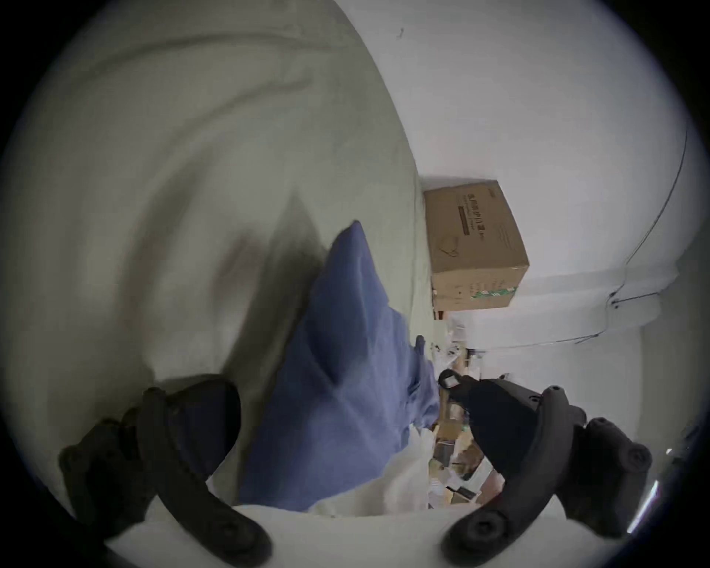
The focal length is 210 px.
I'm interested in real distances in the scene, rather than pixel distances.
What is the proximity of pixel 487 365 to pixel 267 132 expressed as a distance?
10.614 ft

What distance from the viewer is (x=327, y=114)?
15.9 cm

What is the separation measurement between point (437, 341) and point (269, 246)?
0.97 meters

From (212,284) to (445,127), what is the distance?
1.17 m

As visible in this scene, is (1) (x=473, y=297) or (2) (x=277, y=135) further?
(1) (x=473, y=297)

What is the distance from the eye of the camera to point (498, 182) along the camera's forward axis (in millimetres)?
997

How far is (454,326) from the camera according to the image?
4.849ft

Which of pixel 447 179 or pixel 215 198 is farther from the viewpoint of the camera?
pixel 447 179

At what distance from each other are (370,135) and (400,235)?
181 mm

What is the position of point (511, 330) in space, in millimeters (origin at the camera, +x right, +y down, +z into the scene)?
(2023, 591, 2191)

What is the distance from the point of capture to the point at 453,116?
2.371ft

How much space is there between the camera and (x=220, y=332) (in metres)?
0.07

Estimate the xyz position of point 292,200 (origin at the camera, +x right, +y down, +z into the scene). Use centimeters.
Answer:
(-3.7, -5.1, 11.5)

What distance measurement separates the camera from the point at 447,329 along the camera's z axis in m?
1.00

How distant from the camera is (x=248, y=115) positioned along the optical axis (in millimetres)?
80

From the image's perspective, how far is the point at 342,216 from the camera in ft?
0.57

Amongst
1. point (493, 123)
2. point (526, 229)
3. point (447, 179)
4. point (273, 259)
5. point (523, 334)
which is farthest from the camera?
point (523, 334)

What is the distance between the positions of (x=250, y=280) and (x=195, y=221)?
0.04 meters

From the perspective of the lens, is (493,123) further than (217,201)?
Yes

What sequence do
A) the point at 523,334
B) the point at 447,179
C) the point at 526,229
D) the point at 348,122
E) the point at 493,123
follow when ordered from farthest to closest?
the point at 523,334 → the point at 526,229 → the point at 447,179 → the point at 493,123 → the point at 348,122

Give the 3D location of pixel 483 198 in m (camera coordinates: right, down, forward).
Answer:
(0.734, -0.498, 0.992)

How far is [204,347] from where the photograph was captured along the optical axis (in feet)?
0.21

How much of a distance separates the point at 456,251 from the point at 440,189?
480mm
